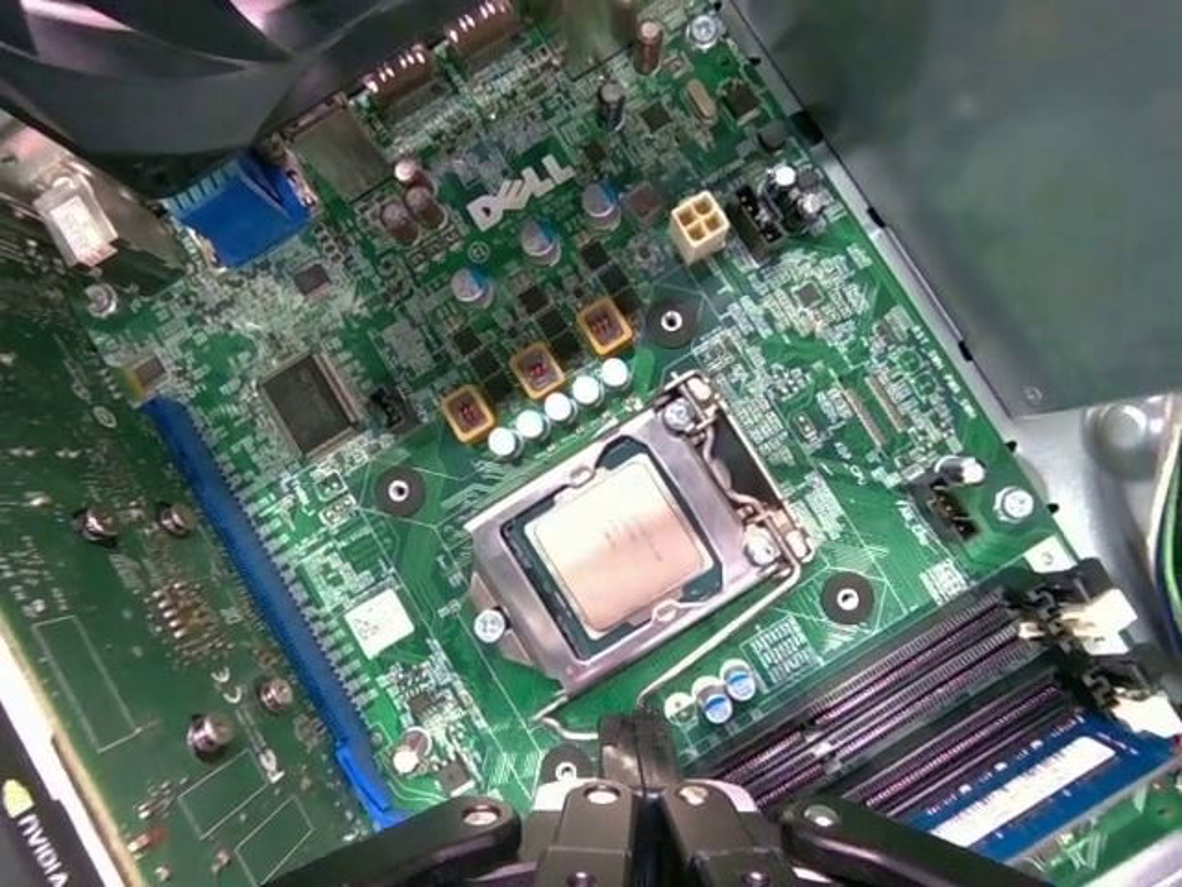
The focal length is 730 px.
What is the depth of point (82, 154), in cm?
10.5
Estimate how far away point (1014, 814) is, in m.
0.136
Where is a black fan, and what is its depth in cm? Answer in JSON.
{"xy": [154, 87], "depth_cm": 10.9}
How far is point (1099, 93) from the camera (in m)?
0.104
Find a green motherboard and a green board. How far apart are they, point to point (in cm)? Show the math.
Green motherboard: at (843, 396), depth ≈ 16.7 cm
Green board: at (785, 355), depth ≈ 16.8 cm
Gap in the image plane ≈ 1.6 cm
Depth gap = 16.8 - 16.7 = 0.1 cm
Distance = sqrt(gap in the image plane^2 + depth gap^2) = sqrt(1.6^2 + 0.1^2) = 1.6 cm
